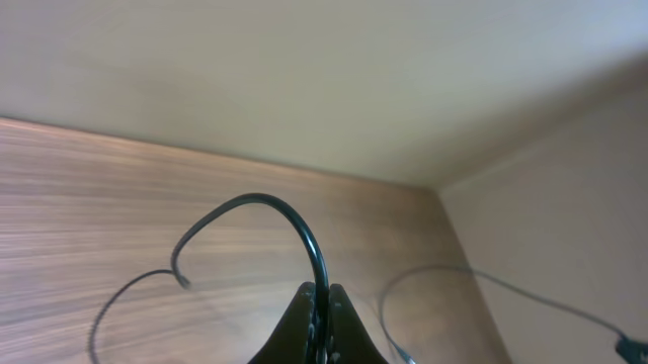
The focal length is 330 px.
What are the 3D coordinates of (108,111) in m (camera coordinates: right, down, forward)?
(-0.288, -0.095, 0.434)

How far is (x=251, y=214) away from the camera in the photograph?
0.558m

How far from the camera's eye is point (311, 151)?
0.662 meters

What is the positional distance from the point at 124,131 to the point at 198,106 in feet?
0.383

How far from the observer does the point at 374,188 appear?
844 millimetres

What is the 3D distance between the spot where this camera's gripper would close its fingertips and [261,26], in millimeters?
362

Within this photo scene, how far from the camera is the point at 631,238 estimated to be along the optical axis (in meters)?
0.730

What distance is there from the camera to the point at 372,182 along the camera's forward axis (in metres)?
0.854

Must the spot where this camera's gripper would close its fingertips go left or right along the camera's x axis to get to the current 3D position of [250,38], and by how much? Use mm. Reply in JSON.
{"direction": "left", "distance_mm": 87}

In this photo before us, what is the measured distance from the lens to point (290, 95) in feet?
1.640

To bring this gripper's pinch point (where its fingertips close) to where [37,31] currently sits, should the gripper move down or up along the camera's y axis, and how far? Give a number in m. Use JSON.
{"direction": "up", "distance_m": 0.183}

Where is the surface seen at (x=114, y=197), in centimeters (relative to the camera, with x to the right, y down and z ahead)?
(-27.7, 1.9, 43.0)

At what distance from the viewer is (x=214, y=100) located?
46.8 centimetres

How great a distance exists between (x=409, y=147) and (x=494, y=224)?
1.361 feet

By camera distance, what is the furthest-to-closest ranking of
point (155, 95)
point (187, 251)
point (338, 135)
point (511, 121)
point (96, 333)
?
point (511, 121), point (338, 135), point (187, 251), point (155, 95), point (96, 333)

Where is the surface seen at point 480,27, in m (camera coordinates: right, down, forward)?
(0.222, -0.221, 0.463)

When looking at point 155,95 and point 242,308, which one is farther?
point 242,308

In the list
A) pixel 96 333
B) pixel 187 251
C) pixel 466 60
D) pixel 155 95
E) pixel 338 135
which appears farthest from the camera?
pixel 338 135

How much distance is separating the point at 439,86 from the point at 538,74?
0.206m

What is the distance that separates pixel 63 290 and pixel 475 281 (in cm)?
96.5

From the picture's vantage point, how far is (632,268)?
2.385 ft

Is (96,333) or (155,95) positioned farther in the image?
(155,95)

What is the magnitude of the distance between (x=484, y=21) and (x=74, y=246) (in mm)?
597

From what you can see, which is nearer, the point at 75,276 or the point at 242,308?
the point at 75,276

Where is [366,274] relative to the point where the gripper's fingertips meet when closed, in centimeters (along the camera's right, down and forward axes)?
(8.5, 15.4, 57.7)

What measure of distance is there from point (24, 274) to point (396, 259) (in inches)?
25.41

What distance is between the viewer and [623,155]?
0.750 m
